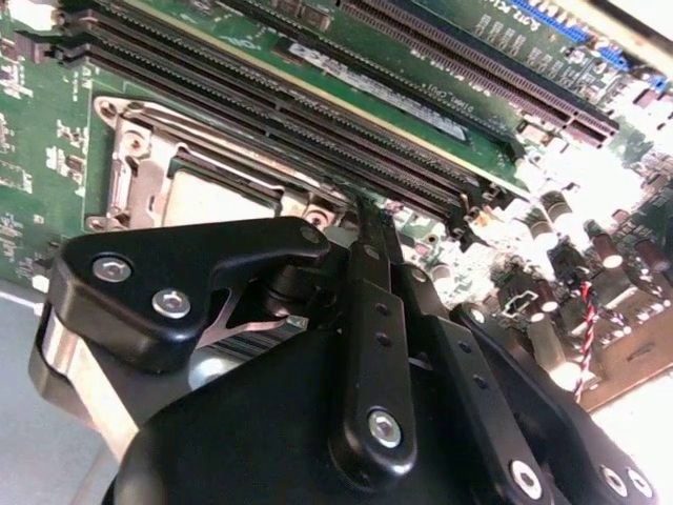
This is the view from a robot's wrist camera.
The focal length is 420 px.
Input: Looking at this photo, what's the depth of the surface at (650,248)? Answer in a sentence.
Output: The depth is 151 mm.
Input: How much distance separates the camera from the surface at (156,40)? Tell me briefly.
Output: 122 mm.
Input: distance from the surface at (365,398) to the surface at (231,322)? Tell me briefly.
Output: About 46 mm, straight-line.
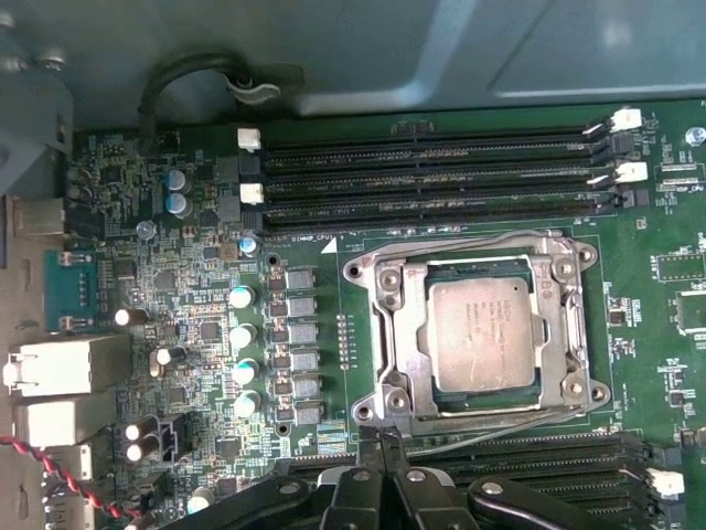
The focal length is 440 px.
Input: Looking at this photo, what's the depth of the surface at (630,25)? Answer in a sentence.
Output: The depth is 131 mm.
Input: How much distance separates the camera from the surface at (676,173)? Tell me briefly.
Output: 180 mm.
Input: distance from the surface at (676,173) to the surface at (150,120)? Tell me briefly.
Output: About 207 mm, straight-line.
